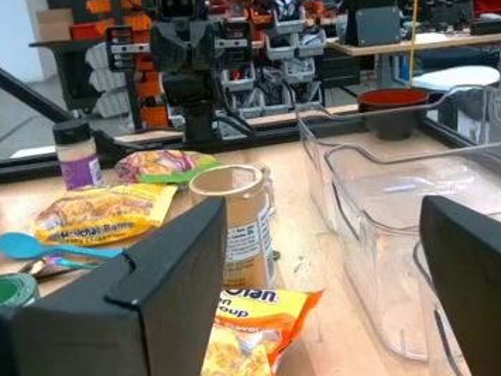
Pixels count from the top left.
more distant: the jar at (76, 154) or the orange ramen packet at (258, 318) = the jar
